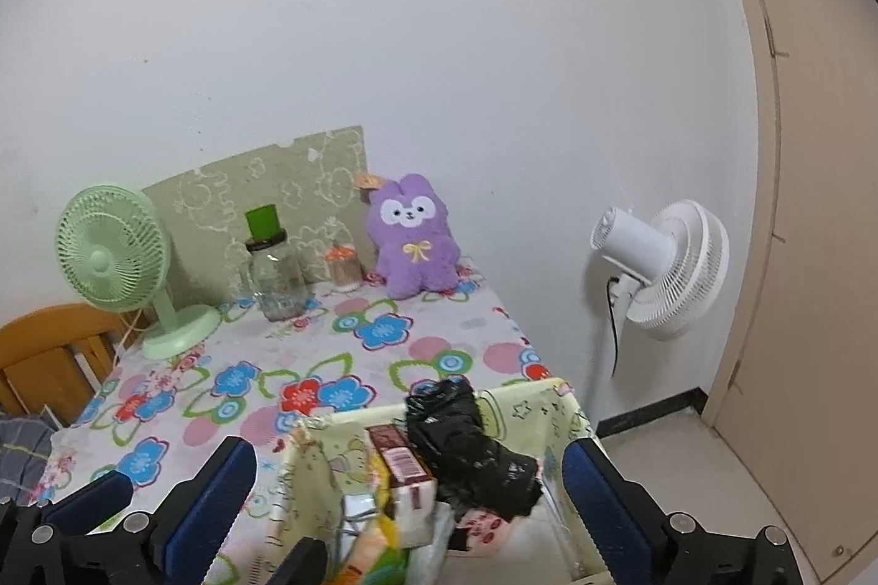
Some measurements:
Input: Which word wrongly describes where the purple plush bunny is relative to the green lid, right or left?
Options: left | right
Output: left
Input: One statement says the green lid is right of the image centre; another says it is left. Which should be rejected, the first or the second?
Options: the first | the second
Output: the first
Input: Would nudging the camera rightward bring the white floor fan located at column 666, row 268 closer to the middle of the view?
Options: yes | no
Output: yes
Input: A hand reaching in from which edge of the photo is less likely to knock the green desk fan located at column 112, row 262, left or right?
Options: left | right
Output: right
